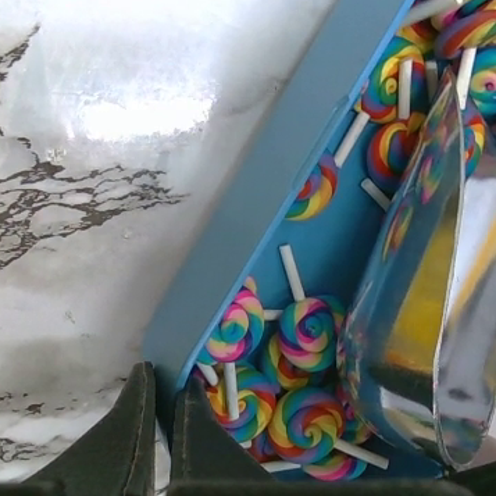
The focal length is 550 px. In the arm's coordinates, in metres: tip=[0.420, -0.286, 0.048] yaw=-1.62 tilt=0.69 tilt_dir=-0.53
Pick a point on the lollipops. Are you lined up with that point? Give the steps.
Lollipops: pixel (309, 332)
Going straight down, the gripper lands at: (150, 352)
Error right in the picture ≈ 0.045 m
Error up in the picture ≈ 0.007 m
Picture right, in the arm's axes = (cos(yaw), sin(yaw)) = (cos(-1.62), sin(-1.62)) = (-0.049, -0.999)
Picture up, in the arm's axes = (-sin(yaw), cos(yaw)) = (0.999, -0.049)
Move = error right * picture right + error up * picture up = 0.045 * (-0.049, -0.999) + 0.007 * (0.999, -0.049) = (0.005, -0.045) m
Goal = tip + move = (0.420, -0.286) + (0.005, -0.045) = (0.425, -0.331) m
Distance to move = sqrt(0.005^2 + (-0.045)^2) = 0.045 m
Lined up (within 0.02 m)? 0.045 >= 0.02, so no
